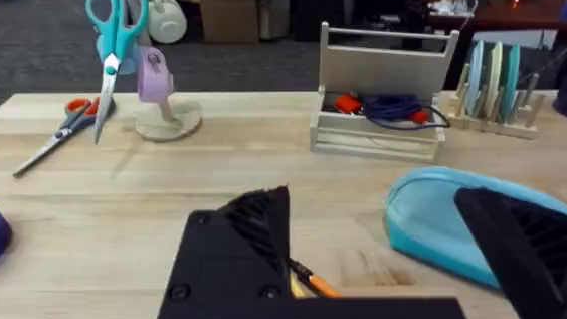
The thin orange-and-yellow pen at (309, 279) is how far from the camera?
Approx. 361 mm
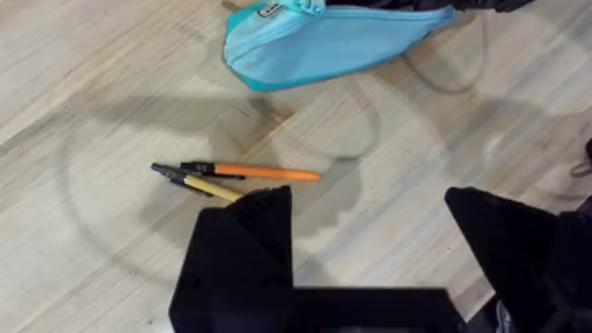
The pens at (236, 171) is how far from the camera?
Approx. 341 mm
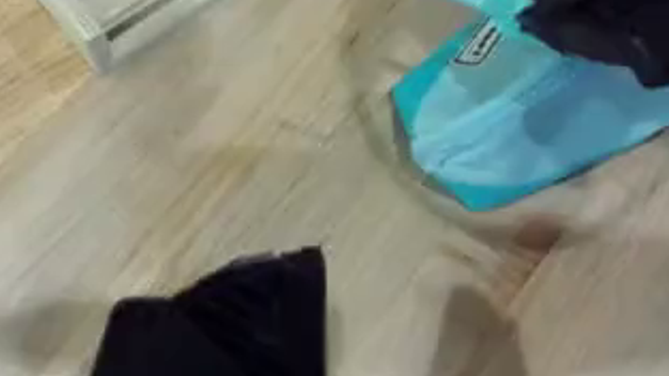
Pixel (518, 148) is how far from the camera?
Approx. 345 mm
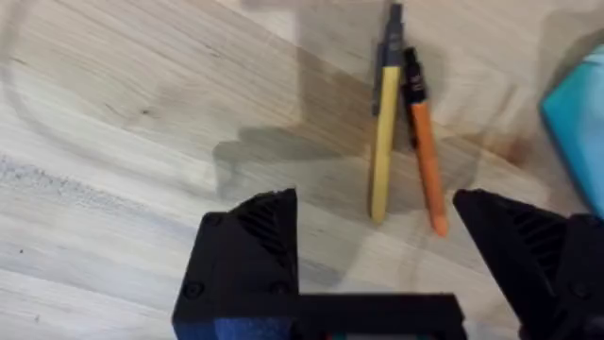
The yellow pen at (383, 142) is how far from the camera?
Approx. 222 mm
